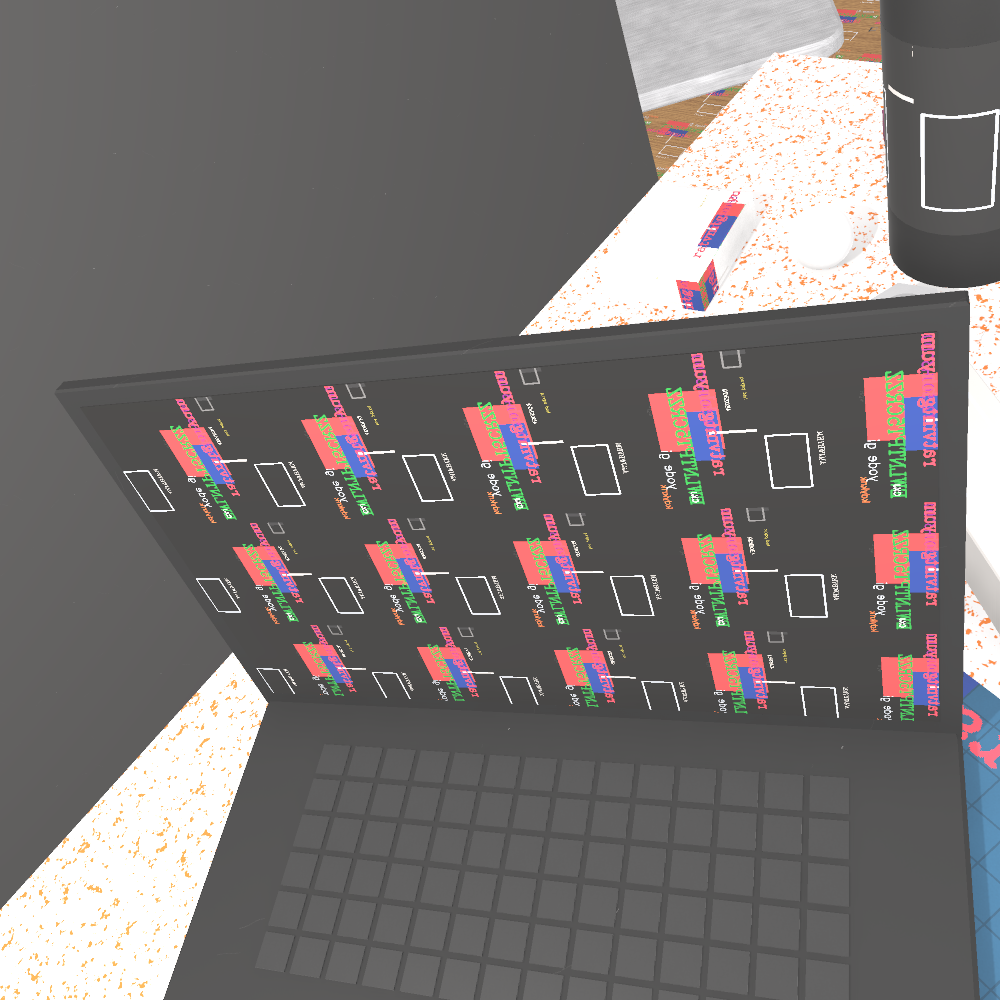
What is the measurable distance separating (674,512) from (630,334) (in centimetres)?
8.1

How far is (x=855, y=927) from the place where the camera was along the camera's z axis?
400 millimetres

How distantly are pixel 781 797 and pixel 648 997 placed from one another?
100 millimetres

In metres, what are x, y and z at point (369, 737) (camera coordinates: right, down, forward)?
(-0.068, 0.125, 0.527)

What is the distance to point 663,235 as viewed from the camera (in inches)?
26.53

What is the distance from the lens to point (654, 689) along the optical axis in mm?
465

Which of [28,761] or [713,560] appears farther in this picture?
[28,761]

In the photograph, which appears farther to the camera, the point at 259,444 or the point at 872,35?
the point at 872,35

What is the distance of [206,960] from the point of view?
0.481m

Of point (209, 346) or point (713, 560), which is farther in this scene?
point (209, 346)

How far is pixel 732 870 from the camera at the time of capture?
0.428 m

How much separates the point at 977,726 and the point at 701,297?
31.7cm

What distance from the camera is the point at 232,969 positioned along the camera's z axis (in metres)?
0.474

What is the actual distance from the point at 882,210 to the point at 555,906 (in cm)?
48.5

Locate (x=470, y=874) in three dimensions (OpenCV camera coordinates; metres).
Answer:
(-0.014, 0.173, 0.464)

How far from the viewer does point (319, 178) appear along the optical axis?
2.392 ft

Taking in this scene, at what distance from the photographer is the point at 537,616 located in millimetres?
449
